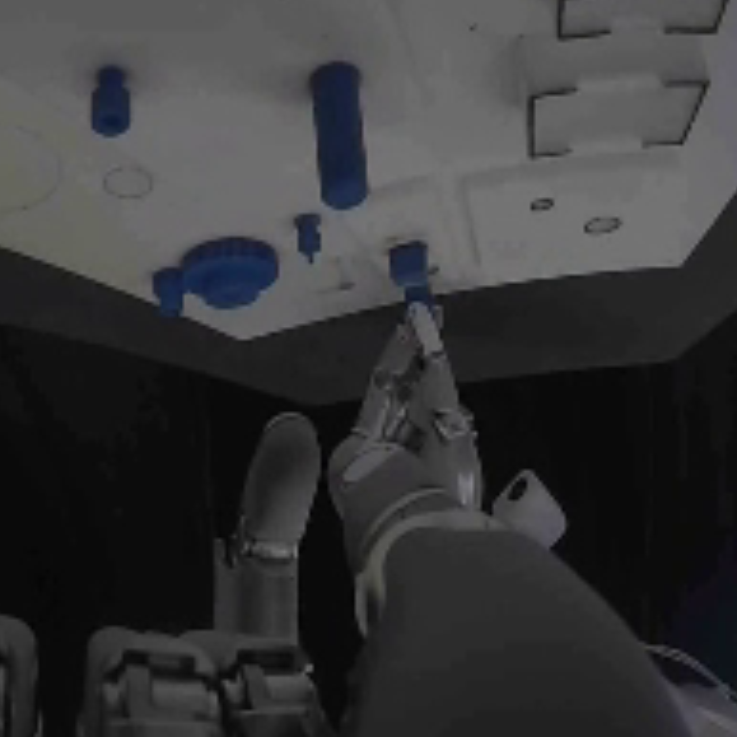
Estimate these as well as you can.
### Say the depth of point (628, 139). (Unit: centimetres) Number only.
20.3

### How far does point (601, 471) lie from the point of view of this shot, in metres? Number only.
1.182

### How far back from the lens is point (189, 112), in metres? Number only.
0.179

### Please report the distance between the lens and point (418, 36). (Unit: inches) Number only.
7.1

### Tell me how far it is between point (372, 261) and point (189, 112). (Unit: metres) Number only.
0.175

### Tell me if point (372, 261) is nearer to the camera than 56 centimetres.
yes

